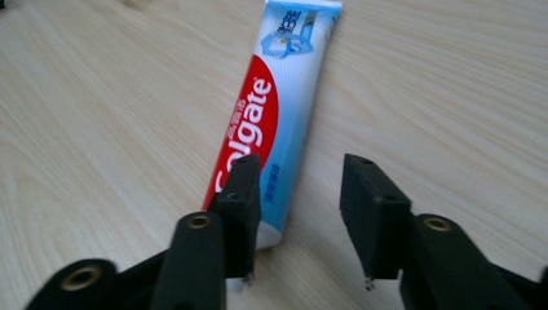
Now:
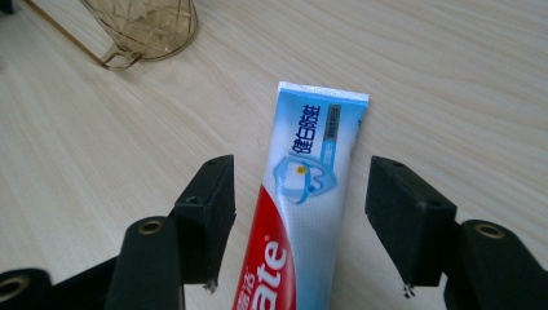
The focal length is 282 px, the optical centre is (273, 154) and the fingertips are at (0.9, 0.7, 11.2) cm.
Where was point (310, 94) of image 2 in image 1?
[293, 4]
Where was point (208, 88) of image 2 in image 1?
[206, 10]
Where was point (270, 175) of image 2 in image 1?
[259, 45]
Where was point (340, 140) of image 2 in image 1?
[316, 26]
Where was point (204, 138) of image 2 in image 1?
[202, 44]
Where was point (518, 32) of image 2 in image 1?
out of view
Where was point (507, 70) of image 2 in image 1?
out of view
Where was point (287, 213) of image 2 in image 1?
[272, 65]
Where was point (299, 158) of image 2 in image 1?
[282, 35]
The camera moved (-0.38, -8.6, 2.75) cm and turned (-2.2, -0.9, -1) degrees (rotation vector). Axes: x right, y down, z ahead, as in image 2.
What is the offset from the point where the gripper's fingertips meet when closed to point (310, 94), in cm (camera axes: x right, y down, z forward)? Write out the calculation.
Match in image 1: (293, 4)
Lens distortion: small
With the camera's turn undone = (293, 4) rotated by (2.2, 0.9, 1) degrees = (301, -10)
Shift in y = -10 - 94 = -104 px
Pixels from centre = -10 - 154 = -164 px
Depth = (focal length × move down - pixels from centre × move ahead) / shift = (282 × (-8.6) - (-164) × 2.75) / (-104) = (-2425.2 - (-451)) / (-104) = -1974.2 / (-104) = 19.0 cm
Right of the camera = (x - centre x) × depth / focal length = (310 - 273) × 19.0 / 282 = 2.5 cm
Down from the camera = (y - centre y) × depth / focal length = (94 - 154) × 19.0 / 282 = -4.0 cm
Offset = (right, down, depth) - fingertips = (2.5, -4.0, 19.0) - (0.9, 0.7, 11.2) = (1.6, -4.7, 7.8) cm
Is that point where the fingertips would close? no
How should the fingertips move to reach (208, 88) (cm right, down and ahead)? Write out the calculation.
Match in image 1: (206, 10)
Lens distortion: small
With the camera's turn undone = (206, 10) rotated by (2.2, 0.9, 1) degrees = (212, -5)
Shift in y = -5 - 88 = -93 px
Pixels from centre = -5 - 154 = -159 px
Depth = (focal length × move down - pixels from centre × move ahead) / shift = (282 × (-8.6) - (-159) × 2.75) / (-93) = (-2425.2 - (-437.25)) / (-93) = -1987.95 / (-93) = 21.4 cm
Right of the camera = (x - centre x) × depth / focal length = (208 - 273) × 21.4 / 282 = -4.9 cm
Down from the camera = (y - centre y) × depth / focal length = (88 - 154) × 21.4 / 282 = -5.0 cm
Offset = (right, down, depth) - fingertips = (-4.9, -5.0, 21.4) - (0.9, 0.7, 11.2) = (-5.8, -5.7, 10.2) cm
Is that point where the fingertips would close? no
